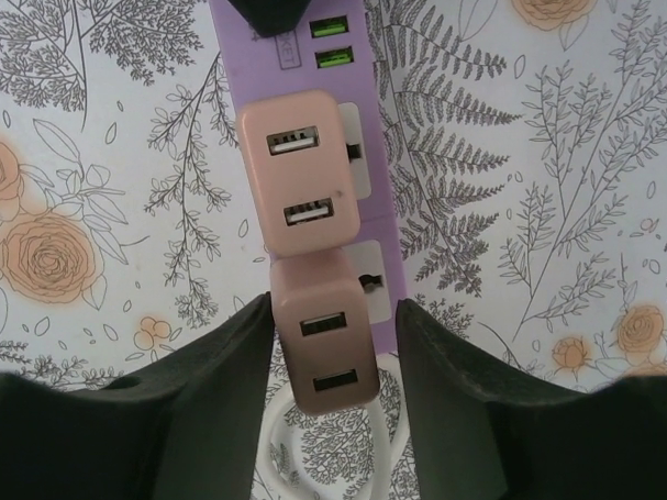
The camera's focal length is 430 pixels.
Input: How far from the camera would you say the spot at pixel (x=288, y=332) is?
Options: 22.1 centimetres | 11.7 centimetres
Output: 11.7 centimetres
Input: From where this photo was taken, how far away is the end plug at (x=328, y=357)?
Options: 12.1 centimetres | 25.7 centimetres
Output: 12.1 centimetres
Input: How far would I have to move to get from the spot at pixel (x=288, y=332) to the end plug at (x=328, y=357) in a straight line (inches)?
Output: 0.5 inches
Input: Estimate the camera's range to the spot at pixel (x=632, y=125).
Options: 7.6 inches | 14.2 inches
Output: 7.6 inches
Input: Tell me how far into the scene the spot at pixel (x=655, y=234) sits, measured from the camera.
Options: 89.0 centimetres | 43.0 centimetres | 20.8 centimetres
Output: 20.8 centimetres
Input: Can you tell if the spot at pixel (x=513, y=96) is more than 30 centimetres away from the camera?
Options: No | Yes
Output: No
